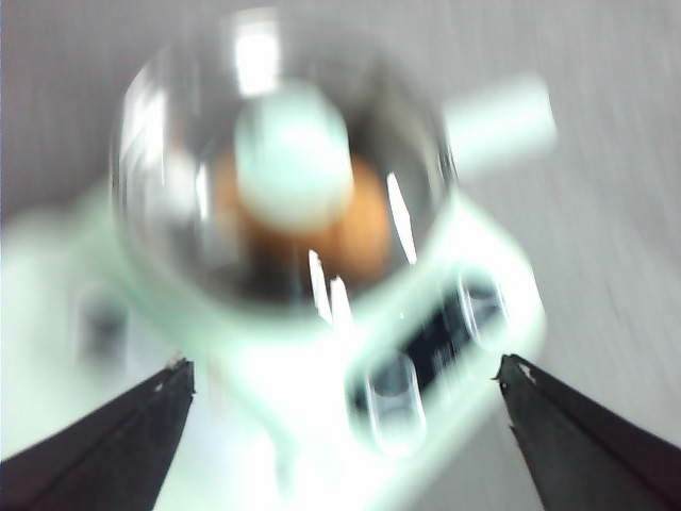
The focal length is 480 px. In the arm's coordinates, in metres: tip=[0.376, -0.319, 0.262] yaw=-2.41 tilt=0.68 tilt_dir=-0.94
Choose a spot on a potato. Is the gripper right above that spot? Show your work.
Potato: pixel (356, 228)
Where the gripper would land: (328, 397)
Error right in the picture ≈ 0.010 m
Error up in the picture ≈ 0.076 m
Picture right, in the arm's axes = (cos(yaw), sin(yaw)) = (cos(-2.41), sin(-2.41)) = (-0.744, -0.668)
Picture up, in the arm's axes = (-sin(yaw), cos(yaw)) = (0.668, -0.744)
Move = error right × picture right + error up × picture up = 0.010 × (-0.744, -0.668) + 0.076 × (0.668, -0.744) = (0.043, -0.063) m
Goal = tip + move = (0.376, -0.319) + (0.043, -0.063) = (0.419, -0.382) m
Distance to move = √(0.043² + (-0.063)²) = 0.076 m
Lined up (within 0.02 m)? 0.076 ≥ 0.02, so no
